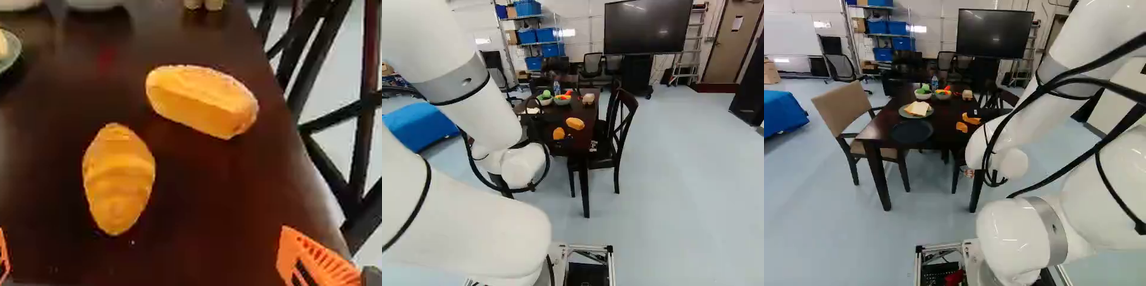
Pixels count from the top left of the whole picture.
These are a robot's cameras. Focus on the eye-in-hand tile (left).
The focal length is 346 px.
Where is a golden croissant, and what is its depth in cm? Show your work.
Pixel: (119, 178)
Opposite edges: (82, 169), (150, 192)
Size in the image = sqrt((150 - 82)**2 + (192 - 169)**2) = 72 px
Physical size ~ 6.4 cm
Depth = focal length * physical size / size in the image = 346 * 6.4 / 72 = 30.8 cm
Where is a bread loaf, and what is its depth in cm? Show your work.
Pixel: (203, 100)
Opposite edges: (146, 76), (255, 119)
Size in the image = sqrt((255 - 146)**2 + (119 - 76)**2) = 117 px
Physical size ~ 13.4 cm
Depth = focal length * physical size / size in the image = 346 * 13.4 / 117 = 39.6 cm
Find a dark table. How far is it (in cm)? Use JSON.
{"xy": [41, 133], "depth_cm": 40.5}
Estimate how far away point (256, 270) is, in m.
0.268
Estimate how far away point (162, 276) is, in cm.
26.5
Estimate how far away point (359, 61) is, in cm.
212.2
